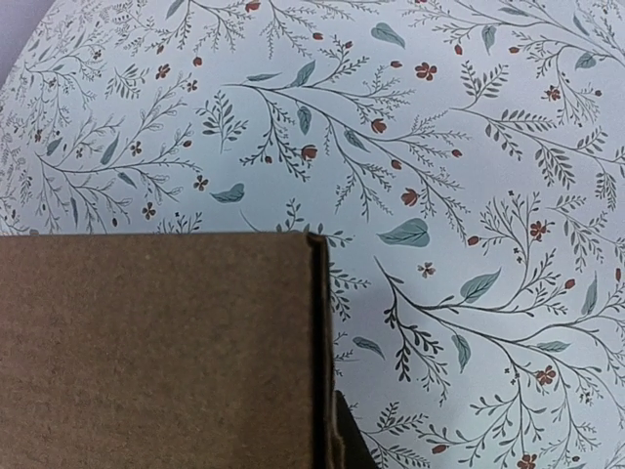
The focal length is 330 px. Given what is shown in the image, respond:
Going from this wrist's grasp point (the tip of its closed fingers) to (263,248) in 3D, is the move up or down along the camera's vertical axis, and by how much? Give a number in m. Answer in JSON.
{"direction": "up", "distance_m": 0.047}

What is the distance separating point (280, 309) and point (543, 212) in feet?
0.656

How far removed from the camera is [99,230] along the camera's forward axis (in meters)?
0.266

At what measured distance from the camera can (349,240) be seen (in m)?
0.222

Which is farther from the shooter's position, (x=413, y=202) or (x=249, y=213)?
(x=249, y=213)

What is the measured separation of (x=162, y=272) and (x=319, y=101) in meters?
0.178

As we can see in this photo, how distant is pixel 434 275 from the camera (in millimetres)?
209

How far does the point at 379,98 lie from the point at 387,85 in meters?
0.013

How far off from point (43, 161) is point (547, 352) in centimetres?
52.6

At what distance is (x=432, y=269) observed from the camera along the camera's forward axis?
0.687ft

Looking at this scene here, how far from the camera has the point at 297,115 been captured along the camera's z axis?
9.36 inches

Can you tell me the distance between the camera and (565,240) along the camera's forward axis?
0.191 meters

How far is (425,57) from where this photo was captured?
0.223 meters

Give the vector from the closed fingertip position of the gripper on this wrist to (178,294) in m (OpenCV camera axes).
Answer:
(-0.048, -0.031, 0.014)

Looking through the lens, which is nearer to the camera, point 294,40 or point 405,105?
point 405,105

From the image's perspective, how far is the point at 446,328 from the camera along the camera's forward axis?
0.204m

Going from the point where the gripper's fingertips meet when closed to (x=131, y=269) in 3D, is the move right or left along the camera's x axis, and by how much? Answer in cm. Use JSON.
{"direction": "left", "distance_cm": 6.9}

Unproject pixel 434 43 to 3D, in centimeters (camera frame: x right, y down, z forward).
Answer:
(9.5, -14.9, 22.3)

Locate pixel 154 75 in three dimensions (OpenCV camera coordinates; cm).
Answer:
(-15.3, -15.0, 27.2)

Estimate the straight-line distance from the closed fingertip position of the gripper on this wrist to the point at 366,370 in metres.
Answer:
0.130

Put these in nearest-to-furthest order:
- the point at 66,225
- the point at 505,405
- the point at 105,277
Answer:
the point at 105,277 < the point at 505,405 < the point at 66,225

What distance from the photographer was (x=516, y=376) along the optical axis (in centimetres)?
19.0

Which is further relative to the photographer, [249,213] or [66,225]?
[66,225]

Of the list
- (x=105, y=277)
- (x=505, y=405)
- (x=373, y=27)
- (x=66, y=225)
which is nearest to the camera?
(x=105, y=277)

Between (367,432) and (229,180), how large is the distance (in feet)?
0.688

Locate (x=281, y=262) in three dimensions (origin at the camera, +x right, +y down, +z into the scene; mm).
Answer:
(-10, 10, 107)

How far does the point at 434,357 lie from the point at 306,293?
0.145 m
